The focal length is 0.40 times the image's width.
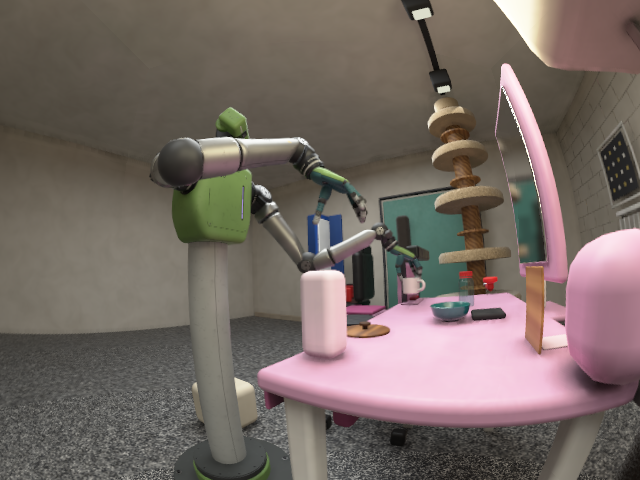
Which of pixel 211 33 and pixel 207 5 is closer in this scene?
pixel 207 5

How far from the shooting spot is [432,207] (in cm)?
341.4

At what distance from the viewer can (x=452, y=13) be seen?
1.250 m

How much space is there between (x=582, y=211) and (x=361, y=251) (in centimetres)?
341.2

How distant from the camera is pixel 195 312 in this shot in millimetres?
764

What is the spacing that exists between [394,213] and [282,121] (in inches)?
82.52

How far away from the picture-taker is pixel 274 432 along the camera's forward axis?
1.125 metres

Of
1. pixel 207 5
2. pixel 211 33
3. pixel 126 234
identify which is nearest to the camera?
pixel 207 5

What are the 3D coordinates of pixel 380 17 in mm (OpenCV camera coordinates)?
(483, -1777, 1430)

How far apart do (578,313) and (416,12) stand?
181.8cm

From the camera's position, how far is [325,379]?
1.063ft

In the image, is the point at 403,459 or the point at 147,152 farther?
the point at 147,152

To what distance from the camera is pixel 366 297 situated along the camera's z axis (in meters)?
3.012

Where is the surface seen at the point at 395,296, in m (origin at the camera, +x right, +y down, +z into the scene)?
(1.120, 0.839, 3.583)

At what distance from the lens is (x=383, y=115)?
2.895 metres

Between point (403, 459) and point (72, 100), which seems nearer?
point (403, 459)

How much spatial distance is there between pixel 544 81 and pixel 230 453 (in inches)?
159.77

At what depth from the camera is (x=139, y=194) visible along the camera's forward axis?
3.468 metres

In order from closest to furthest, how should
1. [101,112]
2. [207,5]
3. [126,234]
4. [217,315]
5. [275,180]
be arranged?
[217,315]
[207,5]
[101,112]
[126,234]
[275,180]

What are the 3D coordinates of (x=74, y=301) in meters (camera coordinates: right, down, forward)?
(-3.531, 0.885, 2.341)

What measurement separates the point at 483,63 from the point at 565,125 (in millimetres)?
2002

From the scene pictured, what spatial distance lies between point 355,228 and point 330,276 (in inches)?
158.40

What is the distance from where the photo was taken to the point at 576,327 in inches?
6.35
